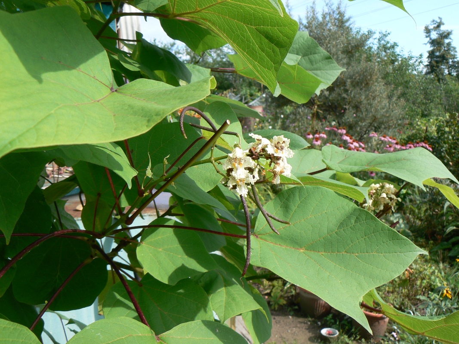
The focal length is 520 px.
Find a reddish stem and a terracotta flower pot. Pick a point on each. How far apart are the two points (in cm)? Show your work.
Reddish stem: at (180, 227), depth ≈ 70.0 cm
Terracotta flower pot: at (312, 304), depth ≈ 350.8 cm
Gap in the image plane ≈ 103.8 cm
Depth gap = 350.8 − 70.0 = 280.8 cm
Straight-line distance = √(gap in the image plane² + depth gap²) = √(103.8² + 280.8²) = 299.4 cm
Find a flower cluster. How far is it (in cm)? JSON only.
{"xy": [249, 166], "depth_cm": 59.1}
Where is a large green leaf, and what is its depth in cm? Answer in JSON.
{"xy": [330, 247], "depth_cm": 64.9}
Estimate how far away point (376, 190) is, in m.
0.99
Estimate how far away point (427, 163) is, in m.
0.85
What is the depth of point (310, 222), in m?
0.67
